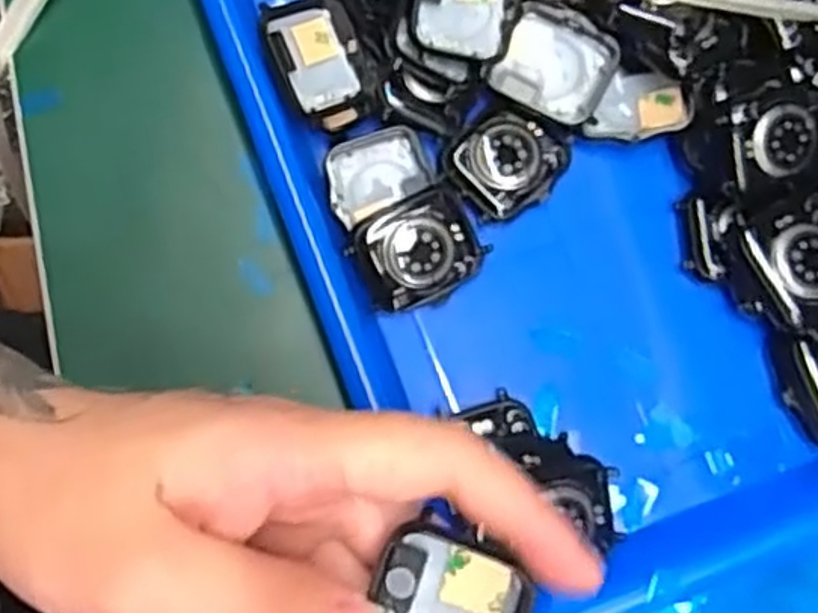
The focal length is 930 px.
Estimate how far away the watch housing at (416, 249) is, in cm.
33.5
